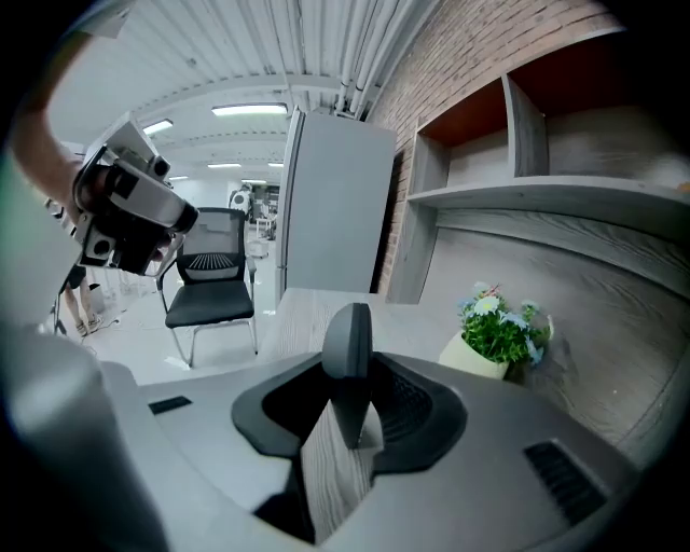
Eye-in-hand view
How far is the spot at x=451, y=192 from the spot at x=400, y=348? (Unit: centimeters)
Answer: Just about 33.2 centimeters.
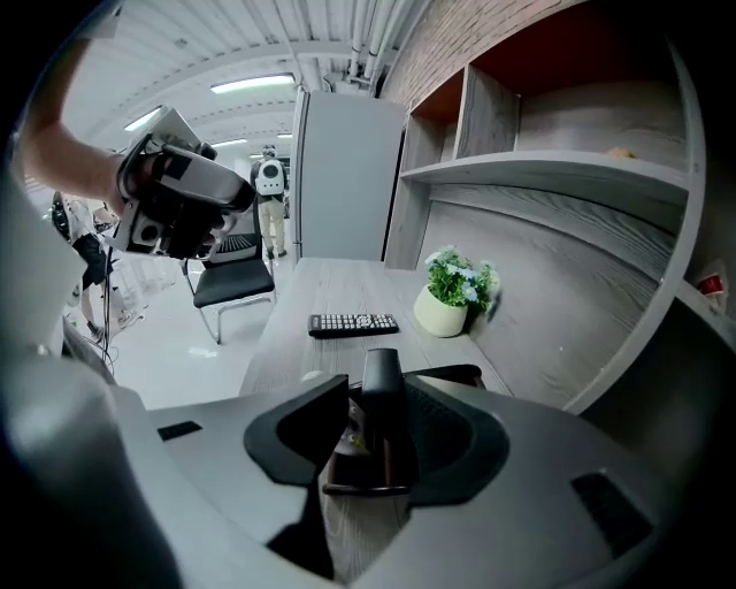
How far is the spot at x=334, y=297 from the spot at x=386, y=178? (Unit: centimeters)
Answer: Just about 75.1 centimeters.
